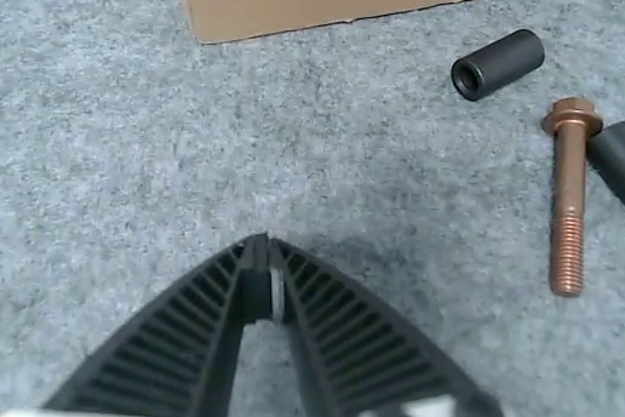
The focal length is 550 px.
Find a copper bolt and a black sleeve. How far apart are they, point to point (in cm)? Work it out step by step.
Copper bolt: pixel (569, 199), depth ≈ 18.3 cm
Black sleeve: pixel (497, 62), depth ≈ 20.1 cm
Gap in the image plane ≈ 5.1 cm
Depth gap = 20.1 − 18.3 = 1.8 cm
Distance = √(gap in the image plane² + depth gap²) = √(5.1² + 1.8²) = 5.4 cm
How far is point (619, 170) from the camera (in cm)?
18.5
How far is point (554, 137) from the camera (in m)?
0.205
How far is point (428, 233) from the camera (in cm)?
19.0
